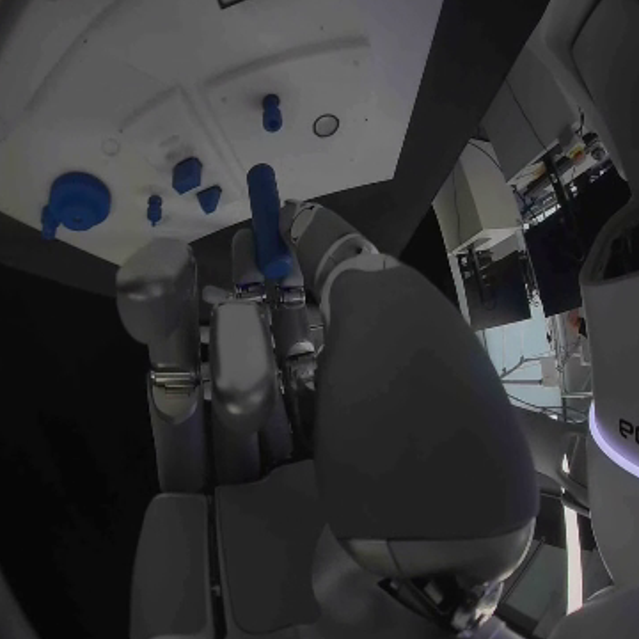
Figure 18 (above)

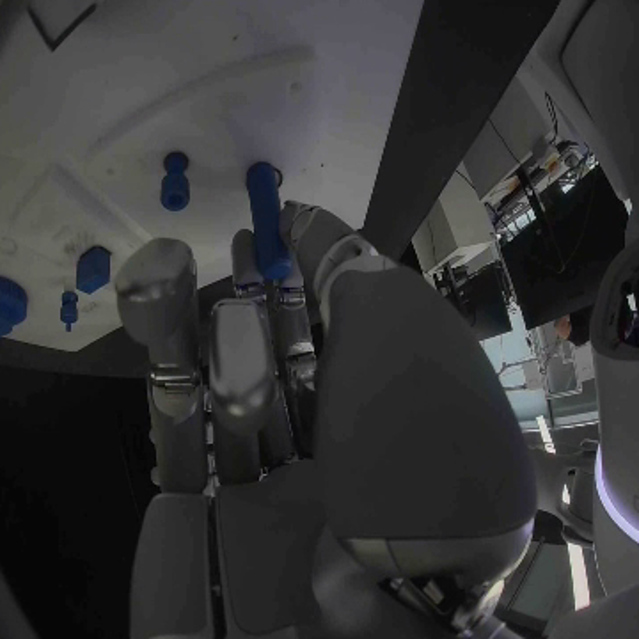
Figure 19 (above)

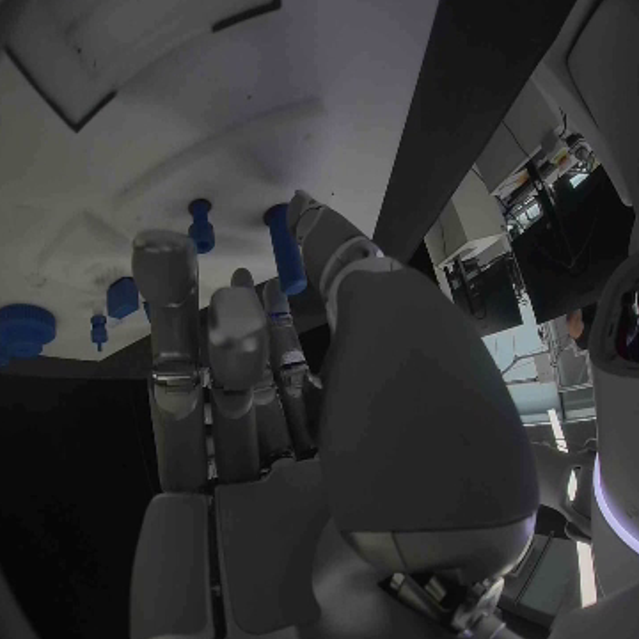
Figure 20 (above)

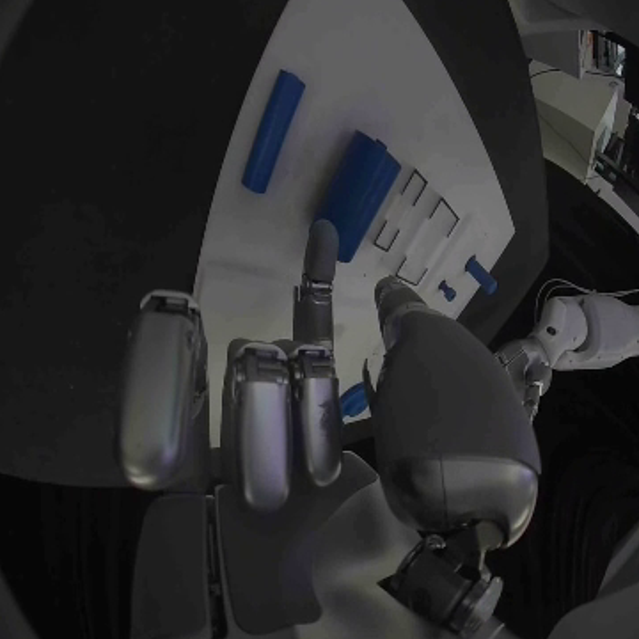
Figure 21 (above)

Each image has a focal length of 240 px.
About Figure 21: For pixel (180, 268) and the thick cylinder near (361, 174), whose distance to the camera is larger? pixel (180, 268)
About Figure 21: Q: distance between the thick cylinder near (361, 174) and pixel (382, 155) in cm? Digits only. 1.4
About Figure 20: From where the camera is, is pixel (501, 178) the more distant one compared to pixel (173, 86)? yes
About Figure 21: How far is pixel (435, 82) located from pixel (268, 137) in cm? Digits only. 12.5
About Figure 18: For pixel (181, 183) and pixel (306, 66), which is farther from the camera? pixel (181, 183)
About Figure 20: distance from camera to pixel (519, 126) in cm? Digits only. 60.1
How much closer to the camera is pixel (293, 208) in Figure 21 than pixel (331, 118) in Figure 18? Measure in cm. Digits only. 2.3
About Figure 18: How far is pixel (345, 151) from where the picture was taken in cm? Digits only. 20.9
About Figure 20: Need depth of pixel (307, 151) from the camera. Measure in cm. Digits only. 10.9
